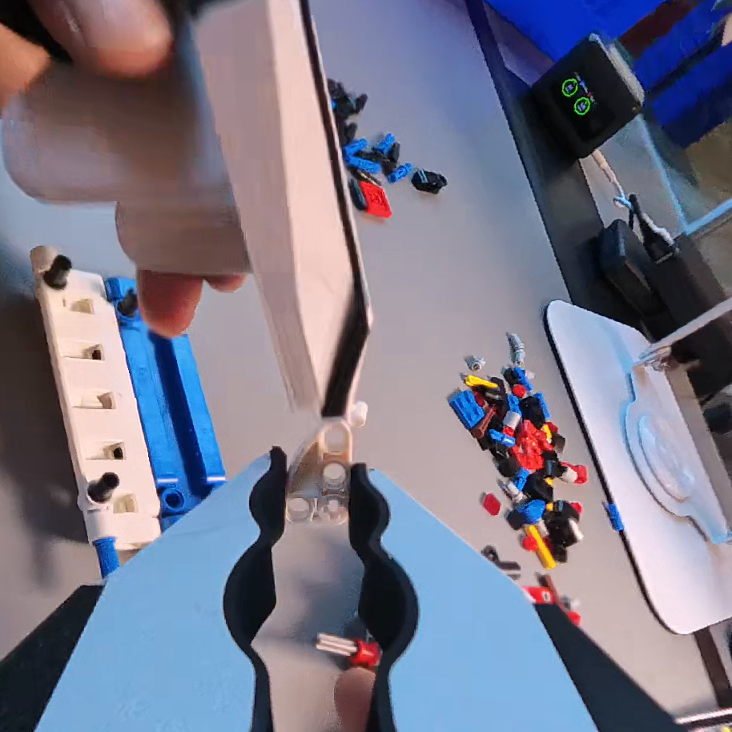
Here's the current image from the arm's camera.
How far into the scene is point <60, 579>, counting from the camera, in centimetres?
~15.7 cm.
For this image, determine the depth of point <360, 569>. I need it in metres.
~0.229 m.
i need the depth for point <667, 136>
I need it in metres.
~4.829 m.
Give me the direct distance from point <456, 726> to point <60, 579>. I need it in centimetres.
~12.8 cm.
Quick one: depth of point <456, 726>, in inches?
~2.6 in.
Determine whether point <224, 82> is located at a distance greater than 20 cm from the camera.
No.
